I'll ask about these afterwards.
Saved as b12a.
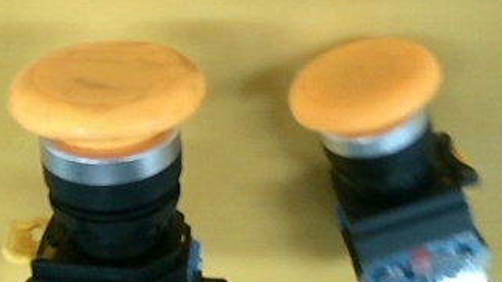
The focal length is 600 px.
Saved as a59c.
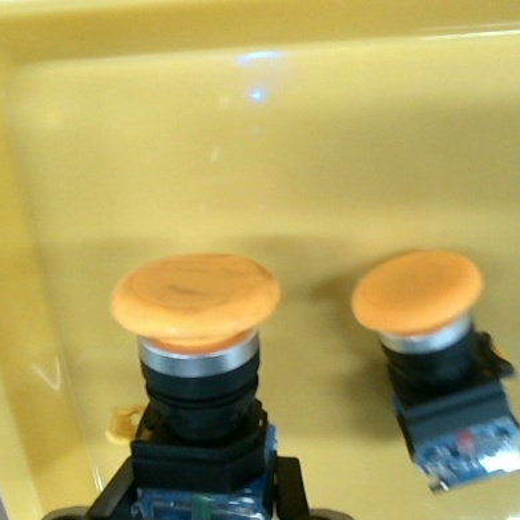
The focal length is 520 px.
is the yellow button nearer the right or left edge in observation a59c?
right
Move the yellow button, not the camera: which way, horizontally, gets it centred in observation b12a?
left
